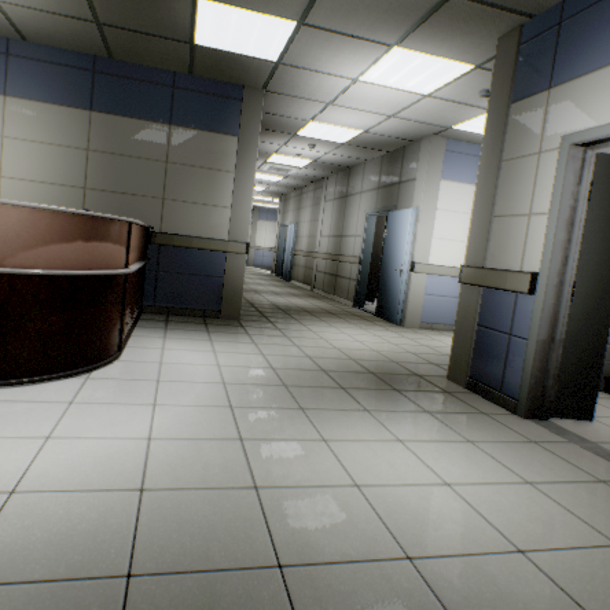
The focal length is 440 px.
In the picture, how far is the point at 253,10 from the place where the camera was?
13.1ft

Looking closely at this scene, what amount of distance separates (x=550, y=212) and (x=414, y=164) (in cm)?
484

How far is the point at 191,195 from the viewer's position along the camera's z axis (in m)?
6.01

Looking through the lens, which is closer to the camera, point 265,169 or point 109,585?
point 109,585

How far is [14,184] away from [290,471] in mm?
5379

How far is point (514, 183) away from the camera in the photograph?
384 cm

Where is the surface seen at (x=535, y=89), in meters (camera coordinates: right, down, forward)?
(1.90, -1.79, 3.68)

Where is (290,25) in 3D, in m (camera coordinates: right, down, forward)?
(-0.15, -2.76, 4.22)

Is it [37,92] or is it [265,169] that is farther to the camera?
[265,169]

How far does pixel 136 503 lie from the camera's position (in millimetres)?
1796

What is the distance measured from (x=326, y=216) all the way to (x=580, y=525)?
10852 millimetres

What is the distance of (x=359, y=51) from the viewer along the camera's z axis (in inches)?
183

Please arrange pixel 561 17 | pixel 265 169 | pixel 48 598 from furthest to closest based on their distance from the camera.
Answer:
1. pixel 265 169
2. pixel 561 17
3. pixel 48 598

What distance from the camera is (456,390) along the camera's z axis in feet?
13.5

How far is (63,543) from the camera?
1.52 meters

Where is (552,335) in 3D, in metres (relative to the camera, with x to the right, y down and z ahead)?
(1.90, 0.23, 3.49)

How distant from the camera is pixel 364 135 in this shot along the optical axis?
7807 mm

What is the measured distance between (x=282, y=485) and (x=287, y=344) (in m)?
3.14

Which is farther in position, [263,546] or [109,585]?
[263,546]

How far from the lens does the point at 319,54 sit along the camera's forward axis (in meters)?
4.79

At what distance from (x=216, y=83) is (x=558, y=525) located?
6.04 metres

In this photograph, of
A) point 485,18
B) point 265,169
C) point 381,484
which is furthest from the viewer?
point 265,169

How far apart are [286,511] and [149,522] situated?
0.56 m
